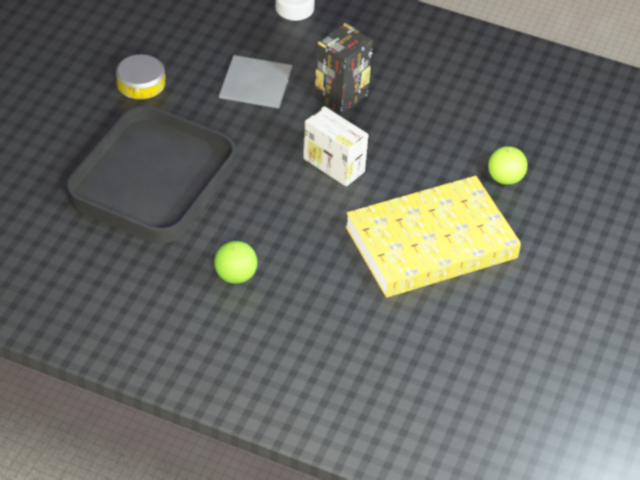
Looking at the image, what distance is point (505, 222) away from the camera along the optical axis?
2.649 m

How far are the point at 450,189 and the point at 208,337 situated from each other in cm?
48.9

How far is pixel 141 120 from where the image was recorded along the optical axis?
281.5 centimetres

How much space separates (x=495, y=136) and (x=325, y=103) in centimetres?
30.3

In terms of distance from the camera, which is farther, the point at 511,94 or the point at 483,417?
the point at 511,94

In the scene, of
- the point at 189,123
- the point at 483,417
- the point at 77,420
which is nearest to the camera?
the point at 483,417

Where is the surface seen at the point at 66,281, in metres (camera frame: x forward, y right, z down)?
(2.571, -0.400, 0.066)

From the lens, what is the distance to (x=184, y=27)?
2986 millimetres

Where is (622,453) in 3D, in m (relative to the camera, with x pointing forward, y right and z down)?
(2.398, 0.445, 0.314)

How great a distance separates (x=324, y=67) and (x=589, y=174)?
1.606ft

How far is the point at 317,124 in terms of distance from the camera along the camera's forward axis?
8.868ft

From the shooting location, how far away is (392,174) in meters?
2.759

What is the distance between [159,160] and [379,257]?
0.433 m

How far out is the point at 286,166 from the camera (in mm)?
2761

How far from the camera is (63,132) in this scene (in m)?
2.792

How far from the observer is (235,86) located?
2877 millimetres

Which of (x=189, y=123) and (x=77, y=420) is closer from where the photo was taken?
(x=189, y=123)
